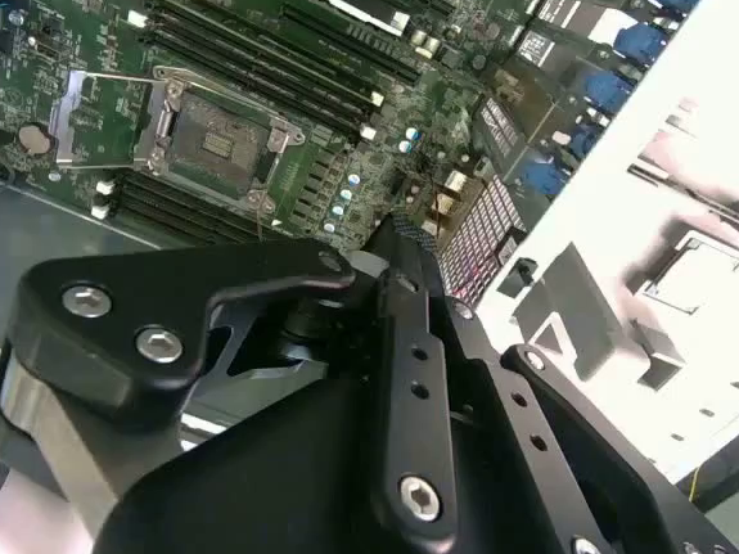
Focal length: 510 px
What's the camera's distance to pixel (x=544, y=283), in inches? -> 15.7 inches.
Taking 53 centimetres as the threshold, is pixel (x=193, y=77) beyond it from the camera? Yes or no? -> No.
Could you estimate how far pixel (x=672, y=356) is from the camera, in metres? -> 0.398 metres.
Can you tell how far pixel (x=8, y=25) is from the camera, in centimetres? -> 30.7 centimetres.
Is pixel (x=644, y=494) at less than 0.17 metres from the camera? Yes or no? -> Yes.
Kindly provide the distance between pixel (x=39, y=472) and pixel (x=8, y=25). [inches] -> 13.3 inches.
